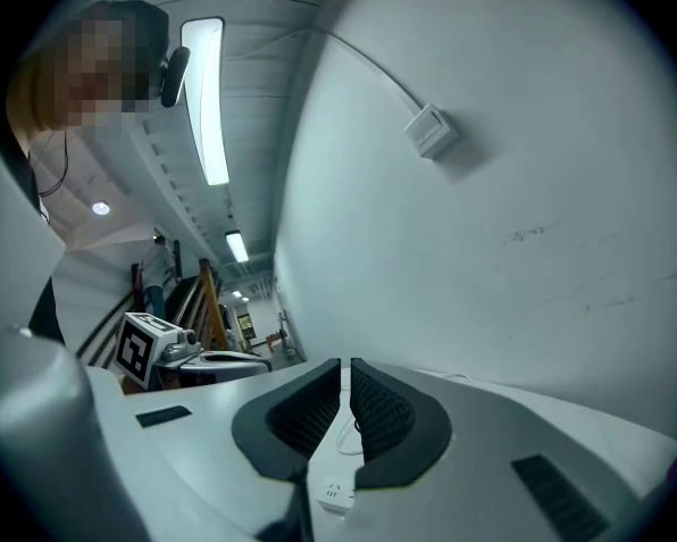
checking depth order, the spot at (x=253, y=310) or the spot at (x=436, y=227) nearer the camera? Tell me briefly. The spot at (x=436, y=227).
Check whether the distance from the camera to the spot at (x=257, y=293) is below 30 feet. Yes
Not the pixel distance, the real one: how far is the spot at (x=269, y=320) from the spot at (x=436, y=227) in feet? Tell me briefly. Roughly 15.6 feet.
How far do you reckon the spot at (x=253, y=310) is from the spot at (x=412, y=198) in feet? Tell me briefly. Roughly 16.0 feet in a straight line.
